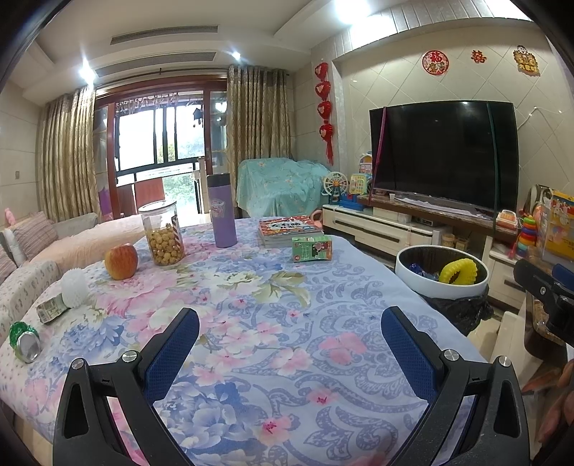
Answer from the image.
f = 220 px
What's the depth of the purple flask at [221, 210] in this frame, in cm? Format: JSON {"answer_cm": 52.2}
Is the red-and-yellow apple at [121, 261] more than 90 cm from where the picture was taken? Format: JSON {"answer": false}
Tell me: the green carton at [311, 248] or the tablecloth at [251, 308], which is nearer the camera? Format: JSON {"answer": "tablecloth"}
